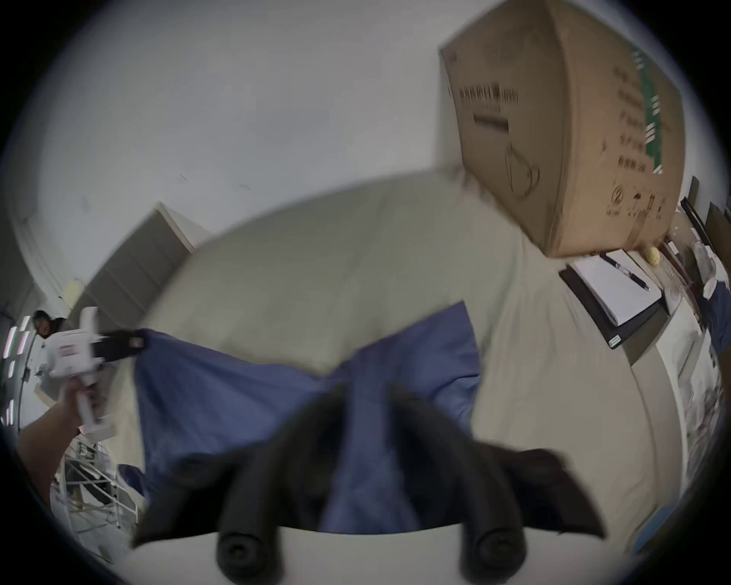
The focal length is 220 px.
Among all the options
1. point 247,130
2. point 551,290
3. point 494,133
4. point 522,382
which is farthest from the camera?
point 247,130

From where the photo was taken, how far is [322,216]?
25.09 inches

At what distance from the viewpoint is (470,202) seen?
0.475 meters

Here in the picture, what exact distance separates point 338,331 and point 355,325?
0.028m

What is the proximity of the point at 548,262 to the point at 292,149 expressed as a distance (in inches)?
35.39

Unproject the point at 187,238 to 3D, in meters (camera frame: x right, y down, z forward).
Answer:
(-1.077, -0.332, 1.002)

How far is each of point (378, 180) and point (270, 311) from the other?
622mm

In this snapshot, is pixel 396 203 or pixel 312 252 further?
pixel 396 203

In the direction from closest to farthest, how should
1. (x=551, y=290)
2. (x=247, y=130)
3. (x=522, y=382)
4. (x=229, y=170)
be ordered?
1. (x=522, y=382)
2. (x=551, y=290)
3. (x=247, y=130)
4. (x=229, y=170)

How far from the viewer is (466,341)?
0.242 m

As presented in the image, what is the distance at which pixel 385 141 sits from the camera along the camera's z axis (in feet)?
2.253

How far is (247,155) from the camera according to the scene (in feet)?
2.316

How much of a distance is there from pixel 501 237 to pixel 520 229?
0.063 meters

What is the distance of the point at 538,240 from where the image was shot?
32.8cm

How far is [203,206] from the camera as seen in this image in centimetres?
86.2

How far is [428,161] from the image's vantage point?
0.733m

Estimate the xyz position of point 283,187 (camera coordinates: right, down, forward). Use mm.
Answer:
(-357, -459, 830)

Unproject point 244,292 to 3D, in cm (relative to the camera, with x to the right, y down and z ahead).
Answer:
(-29.7, -0.1, 48.0)

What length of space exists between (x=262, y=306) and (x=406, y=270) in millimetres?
299

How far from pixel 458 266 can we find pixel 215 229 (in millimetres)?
1203

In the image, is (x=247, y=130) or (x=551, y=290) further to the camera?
(x=247, y=130)

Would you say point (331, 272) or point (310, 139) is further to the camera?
point (310, 139)

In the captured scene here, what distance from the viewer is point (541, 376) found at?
0.630ft
